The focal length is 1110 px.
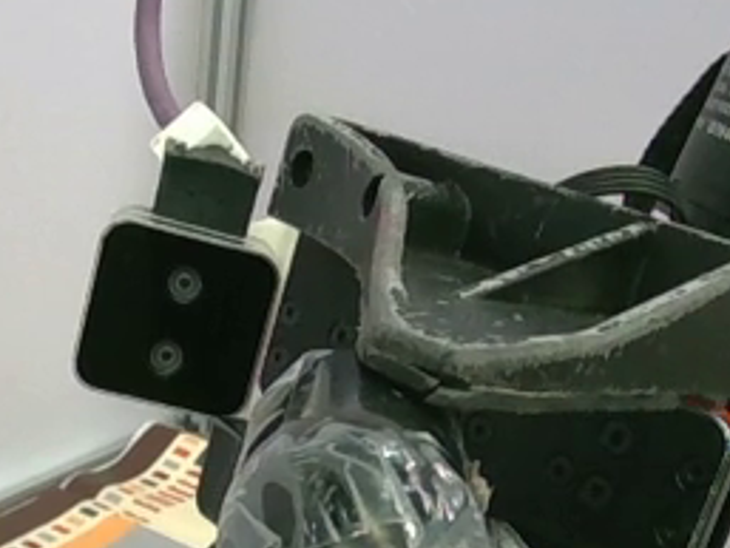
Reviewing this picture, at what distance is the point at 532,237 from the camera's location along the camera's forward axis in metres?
0.209

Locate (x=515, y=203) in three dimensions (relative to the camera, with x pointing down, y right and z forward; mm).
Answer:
(-13, 28, 212)

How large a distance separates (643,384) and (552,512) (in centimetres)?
3.8

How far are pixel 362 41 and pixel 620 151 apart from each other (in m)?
0.223

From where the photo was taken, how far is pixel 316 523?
101mm

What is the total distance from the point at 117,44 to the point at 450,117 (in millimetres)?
254

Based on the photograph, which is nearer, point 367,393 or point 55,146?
point 367,393

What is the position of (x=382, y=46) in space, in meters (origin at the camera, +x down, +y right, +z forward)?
(-0.171, 0.013, 0.876)

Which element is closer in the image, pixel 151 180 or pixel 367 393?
pixel 367 393

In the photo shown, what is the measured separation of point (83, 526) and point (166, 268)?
56.5cm

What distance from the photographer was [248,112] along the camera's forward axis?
0.947 metres

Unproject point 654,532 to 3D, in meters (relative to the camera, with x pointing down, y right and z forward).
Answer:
(0.041, 0.046, 0.173)

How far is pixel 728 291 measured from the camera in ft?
0.531

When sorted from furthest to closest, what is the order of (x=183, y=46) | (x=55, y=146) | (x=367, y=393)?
(x=183, y=46) → (x=55, y=146) → (x=367, y=393)

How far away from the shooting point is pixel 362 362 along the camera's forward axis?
5.26 inches

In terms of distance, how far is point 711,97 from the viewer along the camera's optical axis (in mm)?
266

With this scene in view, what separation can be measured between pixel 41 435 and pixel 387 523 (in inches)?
32.26

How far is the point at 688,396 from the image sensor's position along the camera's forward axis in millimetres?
161

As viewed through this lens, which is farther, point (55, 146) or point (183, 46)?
point (183, 46)

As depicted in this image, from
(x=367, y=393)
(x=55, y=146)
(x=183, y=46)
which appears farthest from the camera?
(x=183, y=46)

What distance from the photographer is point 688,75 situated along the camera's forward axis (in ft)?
2.503

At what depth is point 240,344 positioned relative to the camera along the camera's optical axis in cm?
26.0

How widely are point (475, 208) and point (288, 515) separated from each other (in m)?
0.120
